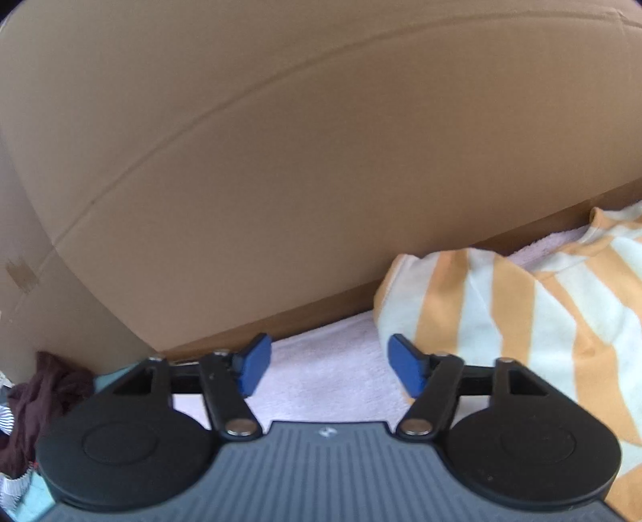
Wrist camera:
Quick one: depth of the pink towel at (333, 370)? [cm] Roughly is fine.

17 cm

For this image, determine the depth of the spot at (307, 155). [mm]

139 mm

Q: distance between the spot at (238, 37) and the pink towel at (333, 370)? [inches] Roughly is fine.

7 in

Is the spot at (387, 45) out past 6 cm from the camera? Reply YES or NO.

YES

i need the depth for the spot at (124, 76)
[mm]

102 mm

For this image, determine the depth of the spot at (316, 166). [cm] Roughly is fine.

14 cm

